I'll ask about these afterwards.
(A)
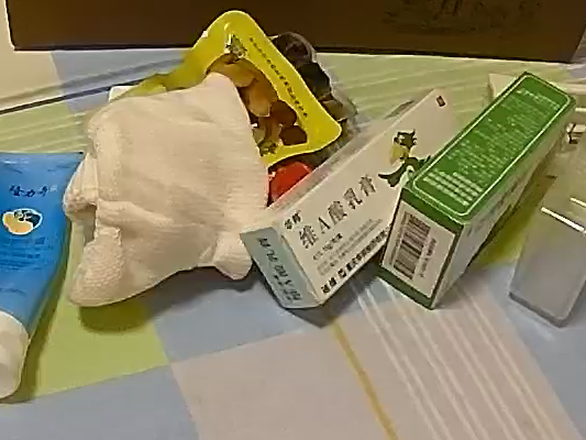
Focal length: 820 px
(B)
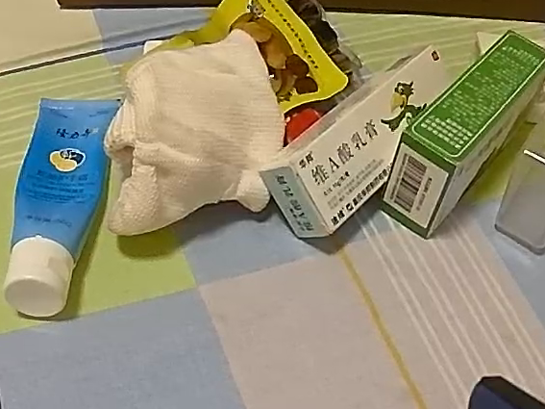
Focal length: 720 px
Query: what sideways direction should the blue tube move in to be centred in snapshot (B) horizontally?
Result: Right.
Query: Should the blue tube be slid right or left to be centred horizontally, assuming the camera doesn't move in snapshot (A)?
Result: Right.
